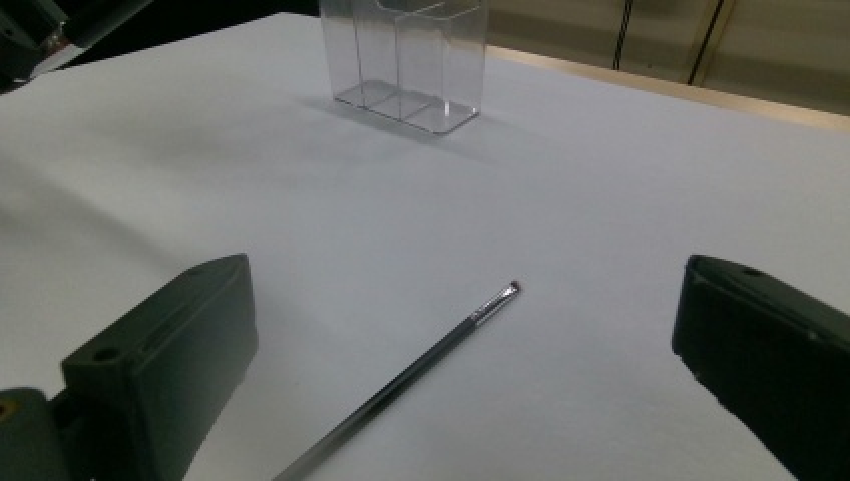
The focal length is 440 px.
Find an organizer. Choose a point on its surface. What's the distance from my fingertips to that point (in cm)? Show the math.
Where the fingertips would meet: at (458, 264), depth ≈ 11.2 cm
Organizer: at (401, 45), depth ≈ 31.2 cm
Forward = object depth - fingertip depth = 31.2 - 11.2 = 20.0 cm
Right of the fingertips ≈ -2.5 cm
Down from the fingertips ≈ -14.6 cm
Distance = √(forward² + right² + down²) = √(20.0² + (-2.5)² + (-14.6)²) = 24.9 cm
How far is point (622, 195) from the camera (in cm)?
27.4
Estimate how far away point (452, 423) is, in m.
0.16
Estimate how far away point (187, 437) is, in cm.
6.6
